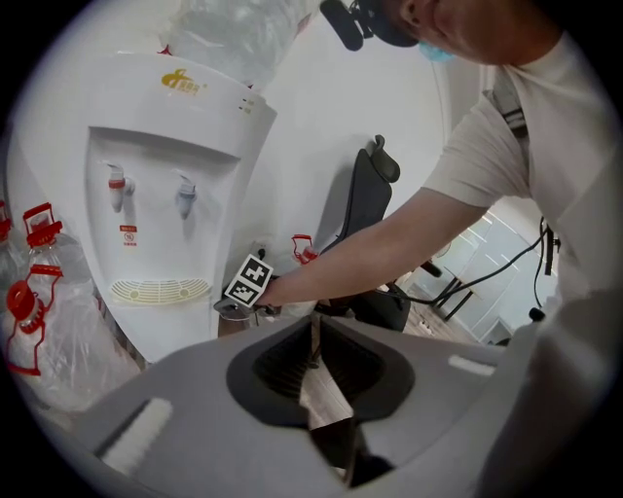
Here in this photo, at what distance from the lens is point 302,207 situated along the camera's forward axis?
0.69 meters

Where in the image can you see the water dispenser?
(186, 147)

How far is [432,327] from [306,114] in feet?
8.56

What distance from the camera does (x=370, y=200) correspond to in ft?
2.45

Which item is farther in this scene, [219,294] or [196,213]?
[219,294]

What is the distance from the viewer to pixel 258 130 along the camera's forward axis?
0.18 meters

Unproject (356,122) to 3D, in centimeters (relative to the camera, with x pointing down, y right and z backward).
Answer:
(-58.9, 20.3, -54.5)

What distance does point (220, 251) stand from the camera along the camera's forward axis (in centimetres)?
27.9

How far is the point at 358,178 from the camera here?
0.61m

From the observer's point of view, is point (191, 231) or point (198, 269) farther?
point (198, 269)

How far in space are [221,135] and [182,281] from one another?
0.30 m

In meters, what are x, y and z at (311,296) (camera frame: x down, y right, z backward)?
(0.094, -0.004, -0.279)

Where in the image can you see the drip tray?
(159, 289)

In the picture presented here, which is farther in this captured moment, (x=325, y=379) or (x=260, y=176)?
(x=325, y=379)

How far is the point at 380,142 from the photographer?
23.42 inches

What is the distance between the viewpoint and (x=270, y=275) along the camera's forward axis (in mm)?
321

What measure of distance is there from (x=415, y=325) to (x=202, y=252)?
81.08 inches

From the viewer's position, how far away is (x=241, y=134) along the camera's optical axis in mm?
173

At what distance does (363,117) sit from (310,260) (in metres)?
0.72
